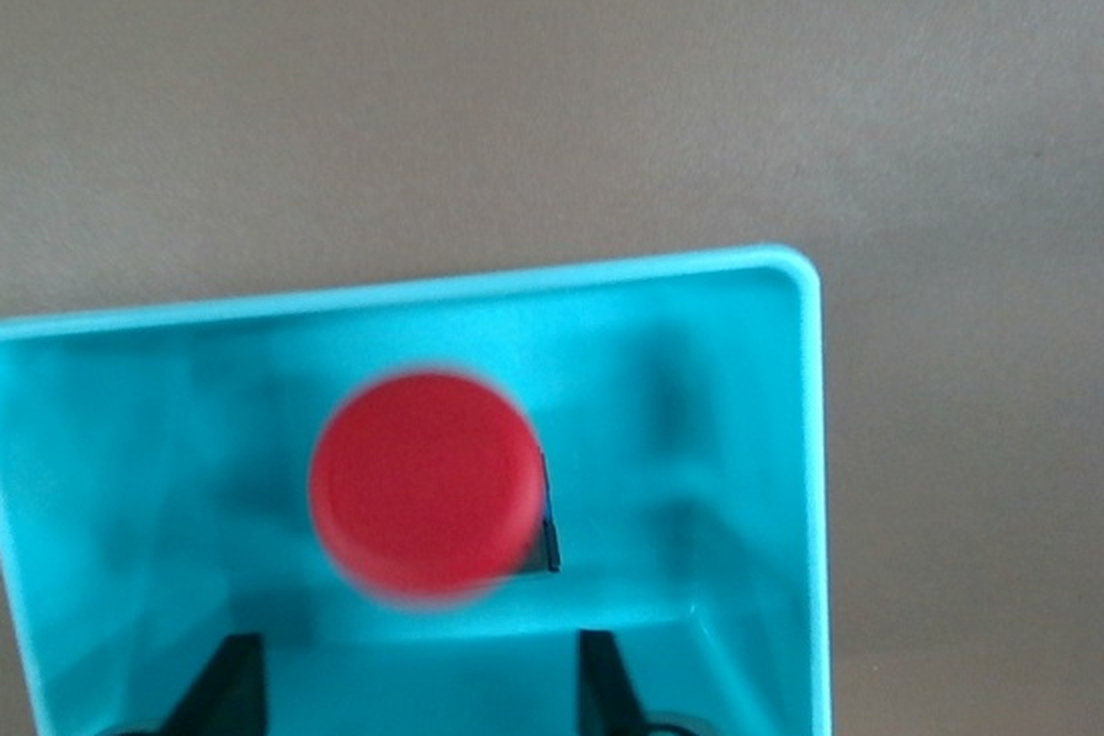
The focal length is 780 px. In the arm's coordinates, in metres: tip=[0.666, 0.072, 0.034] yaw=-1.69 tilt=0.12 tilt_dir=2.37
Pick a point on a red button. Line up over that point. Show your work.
Red button: pixel (425, 485)
Going straight down, the gripper lands at: (442, 581)
Offset right in the picture ≈ 0.009 m, ignoring height (the point only appears left of the landing spot because of the viewpoint)
Offset up in the picture ≈ 0.058 m
Picture right, in the arm's axes = (cos(yaw), sin(yaw)) = (cos(-1.69), sin(-1.69)) = (-0.119, -0.993)
Picture up, in the arm's axes = (-sin(yaw), cos(yaw)) = (0.993, -0.119)
Move = offset right * picture right + offset up * picture up = 0.009 * (-0.119, -0.993) + 0.058 * (0.993, -0.119) = (0.057, -0.016) m
Goal = tip + move = (0.666, 0.072) + (0.057, -0.016) = (0.723, 0.056) m
Distance to move = sqrt(0.057^2 + (-0.016)^2) = 0.059 m
Lined up before moving (within 0.02 m)? 0.059 >= 0.02, so no
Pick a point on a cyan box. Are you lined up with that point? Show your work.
Cyan box: pixel (725, 467)
Going straight down, the gripper lands at: (442, 581)
Offset right in the picture ≈ 0.067 m
Offset up in the picture ≈ 0.037 m
Picture right, in the arm's axes = (cos(yaw), sin(yaw)) = (cos(-1.69), sin(-1.69)) = (-0.119, -0.993)
Picture up, in the arm's axes = (-sin(yaw), cos(yaw)) = (0.993, -0.119)
Move = offset right * picture right + offset up * picture up = 0.067 * (-0.119, -0.993) + 0.037 * (0.993, -0.119) = (0.029, -0.071) m
Goal = tip + move = (0.666, 0.072) + (0.029, -0.071) = (0.695, 0.001) m
Distance to move = sqrt(0.029^2 + (-0.071)^2) = 0.077 m
Lined up (within 0.02 m)? 0.077 >= 0.02, so no
